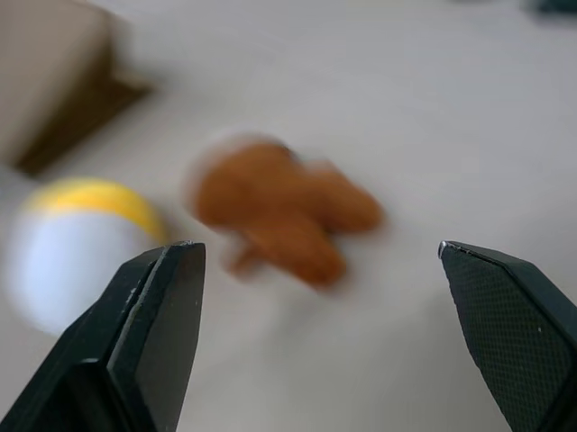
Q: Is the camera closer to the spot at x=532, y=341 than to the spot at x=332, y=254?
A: yes
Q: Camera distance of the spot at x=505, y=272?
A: I'd say 7.3 cm.
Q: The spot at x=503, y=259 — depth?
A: I'd estimate 7.7 cm.
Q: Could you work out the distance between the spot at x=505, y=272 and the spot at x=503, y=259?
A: Roughly 0.6 cm.
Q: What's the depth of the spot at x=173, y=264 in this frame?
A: Approximately 7.5 cm.
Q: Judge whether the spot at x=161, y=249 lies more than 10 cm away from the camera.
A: no
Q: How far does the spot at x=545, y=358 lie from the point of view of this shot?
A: The camera is 6.1 cm from the spot at x=545, y=358.
